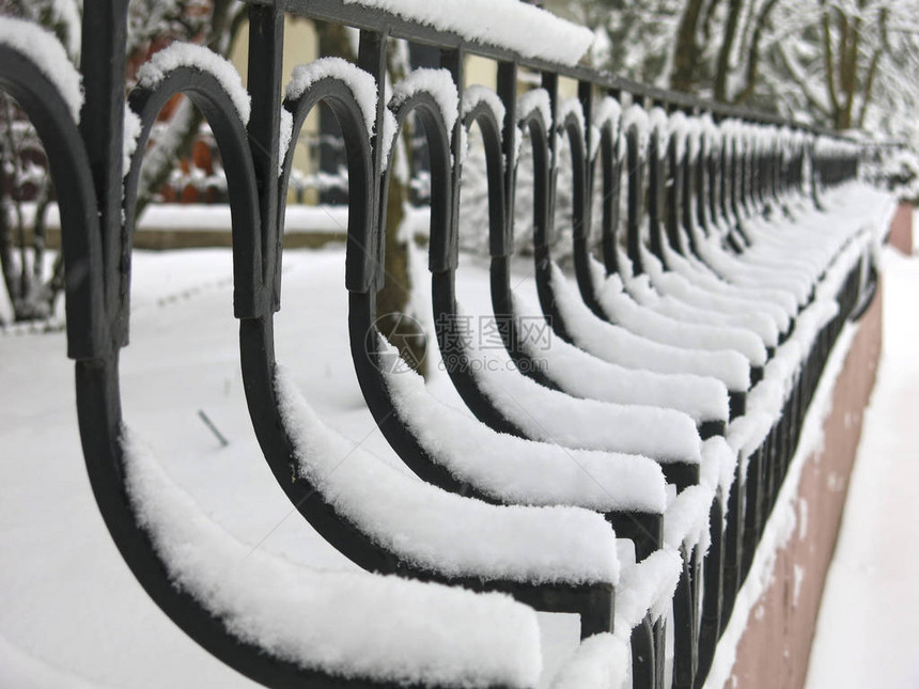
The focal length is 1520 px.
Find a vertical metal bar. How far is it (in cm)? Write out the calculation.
Location: (378, 73)
Edge pixels: (374, 32), (378, 288)
Size in the image = sqrt((378 - 374)^2 + (288 - 32)^2) = 256 px
Real size: about 29.2 cm
Distance = focal length * real size / size in the image = 1520 * 29.2 / 256 = 173.4 cm
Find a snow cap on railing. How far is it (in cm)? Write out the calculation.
Location: (200, 63)
Edge pixels: (152, 57), (248, 92)
Size in the image = sqrt((248 - 152)^2 + (92 - 57)^2) = 102 px
Real size: about 9.6 cm
Distance = focal length * real size / size in the image = 1520 * 9.6 / 102 = 143.1 cm
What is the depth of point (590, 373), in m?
2.230
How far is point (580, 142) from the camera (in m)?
2.441
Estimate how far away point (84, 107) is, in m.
1.321
